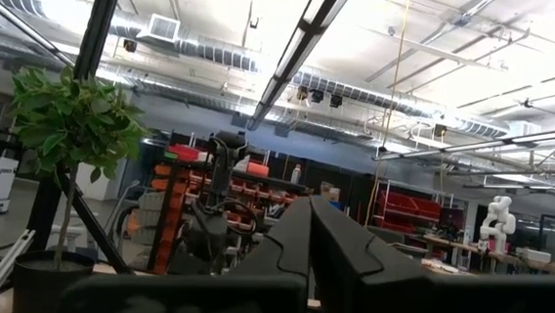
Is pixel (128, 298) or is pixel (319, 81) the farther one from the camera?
pixel (319, 81)
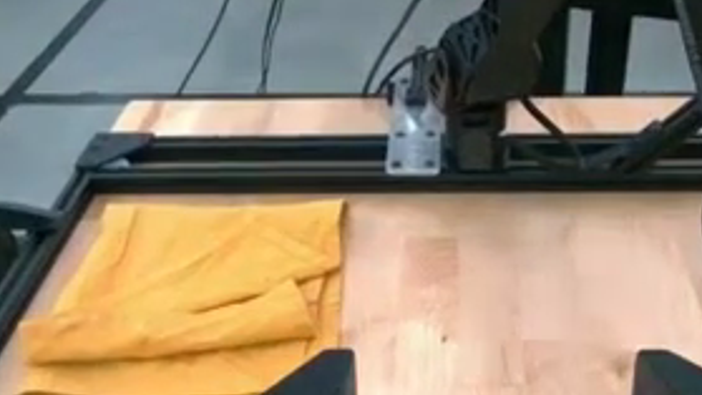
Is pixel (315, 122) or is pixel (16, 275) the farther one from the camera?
pixel (315, 122)
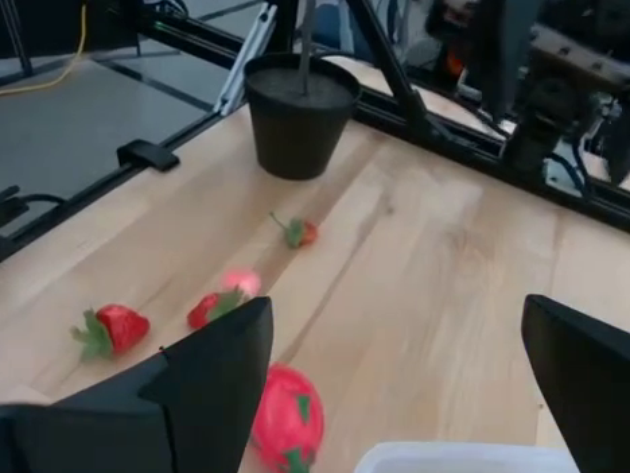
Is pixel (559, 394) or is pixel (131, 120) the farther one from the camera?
pixel (131, 120)
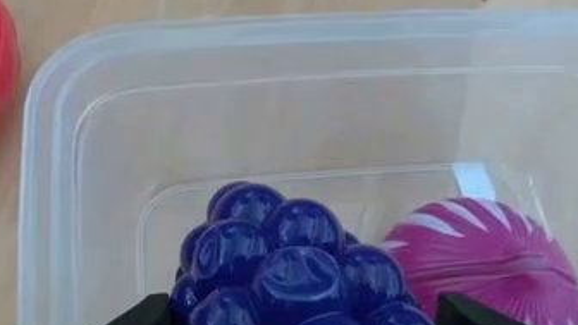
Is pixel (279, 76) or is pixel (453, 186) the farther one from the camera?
pixel (453, 186)
